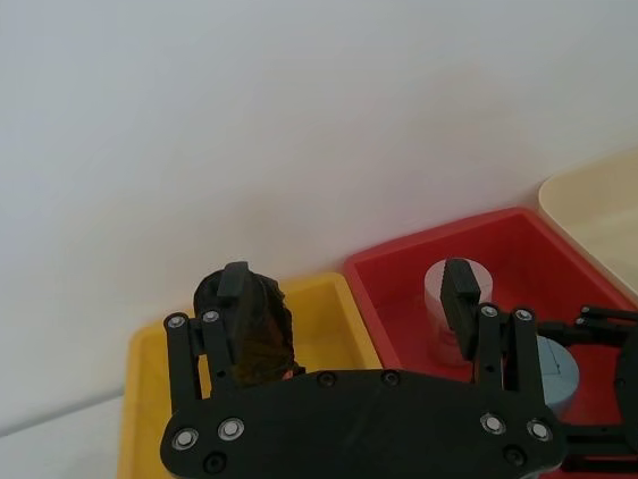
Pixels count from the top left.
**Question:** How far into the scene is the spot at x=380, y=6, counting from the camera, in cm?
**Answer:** About 28.7 centimeters from the camera.

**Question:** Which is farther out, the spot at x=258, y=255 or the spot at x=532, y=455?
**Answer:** The spot at x=258, y=255 is deeper.

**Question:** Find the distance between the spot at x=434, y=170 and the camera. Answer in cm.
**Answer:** Close to 37.8 centimeters.

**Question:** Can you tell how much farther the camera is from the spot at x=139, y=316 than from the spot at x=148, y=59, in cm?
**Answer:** By about 10.4 centimeters.

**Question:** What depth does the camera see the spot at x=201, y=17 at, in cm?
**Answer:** 25.8 centimeters, roughly.

